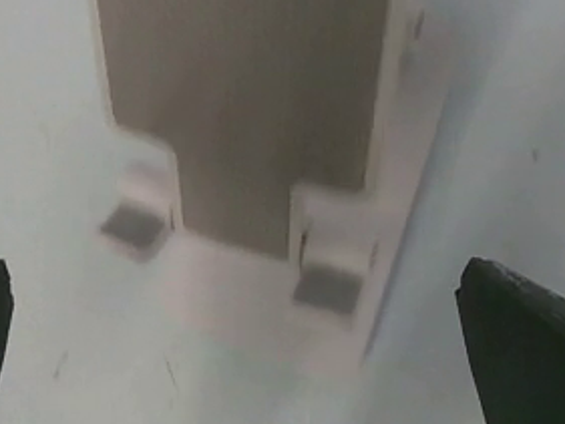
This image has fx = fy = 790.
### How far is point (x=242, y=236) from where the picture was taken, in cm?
18.1 cm

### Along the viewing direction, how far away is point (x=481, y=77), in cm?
23.3 cm

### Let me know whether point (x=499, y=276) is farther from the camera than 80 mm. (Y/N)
Y

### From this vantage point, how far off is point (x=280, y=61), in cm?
14.3 cm

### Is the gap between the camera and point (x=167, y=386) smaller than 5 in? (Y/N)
N

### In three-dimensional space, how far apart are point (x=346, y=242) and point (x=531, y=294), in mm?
58 mm

